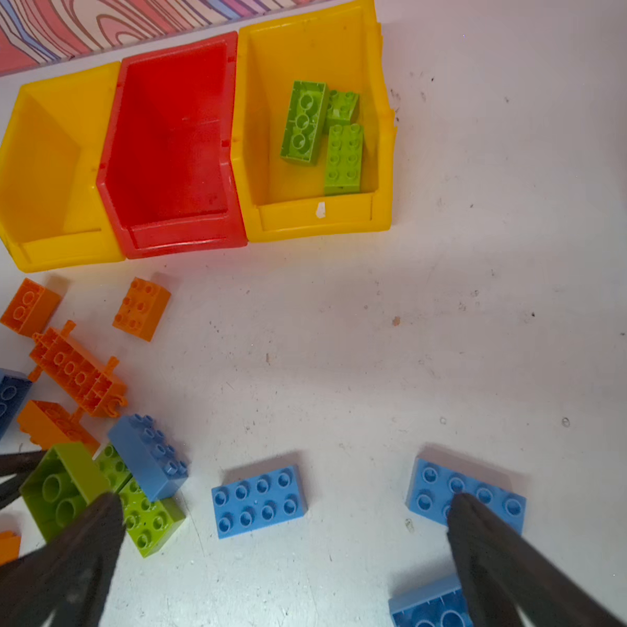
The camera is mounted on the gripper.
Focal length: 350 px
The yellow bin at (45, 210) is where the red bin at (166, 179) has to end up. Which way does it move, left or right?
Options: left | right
left
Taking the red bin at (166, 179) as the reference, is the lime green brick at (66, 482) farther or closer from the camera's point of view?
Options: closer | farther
closer
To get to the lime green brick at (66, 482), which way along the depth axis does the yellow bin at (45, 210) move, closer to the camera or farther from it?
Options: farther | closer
closer
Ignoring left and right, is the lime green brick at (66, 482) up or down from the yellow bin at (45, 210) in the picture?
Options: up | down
down
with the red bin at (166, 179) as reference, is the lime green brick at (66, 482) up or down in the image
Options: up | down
down
